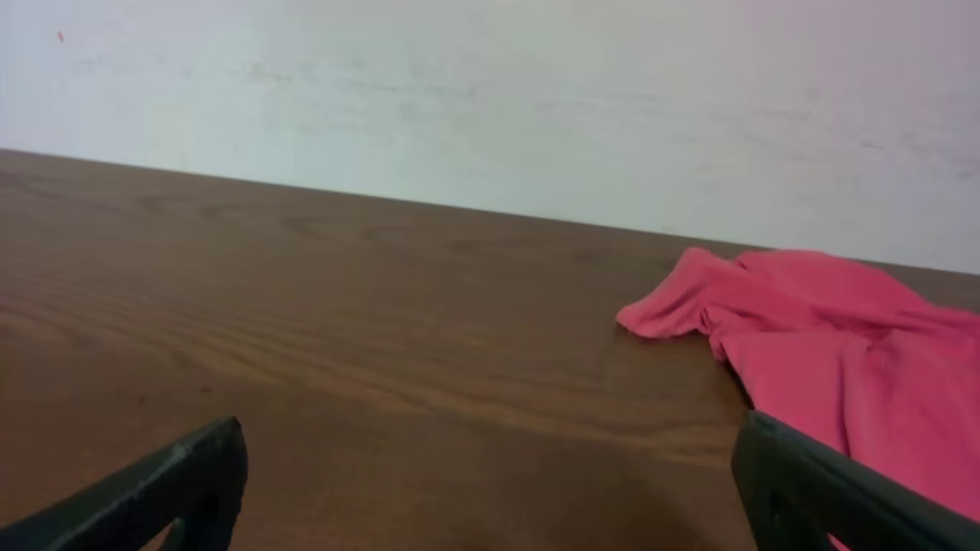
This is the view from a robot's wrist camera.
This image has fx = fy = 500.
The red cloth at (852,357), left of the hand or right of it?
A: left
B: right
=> B
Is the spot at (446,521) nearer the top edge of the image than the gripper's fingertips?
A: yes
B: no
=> B
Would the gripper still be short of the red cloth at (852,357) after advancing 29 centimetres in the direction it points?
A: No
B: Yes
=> A
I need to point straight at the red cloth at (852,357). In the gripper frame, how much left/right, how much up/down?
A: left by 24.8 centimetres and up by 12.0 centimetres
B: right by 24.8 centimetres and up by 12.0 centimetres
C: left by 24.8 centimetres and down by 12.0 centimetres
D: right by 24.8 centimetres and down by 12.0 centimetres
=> D
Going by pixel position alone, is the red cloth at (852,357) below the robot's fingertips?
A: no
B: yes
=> A
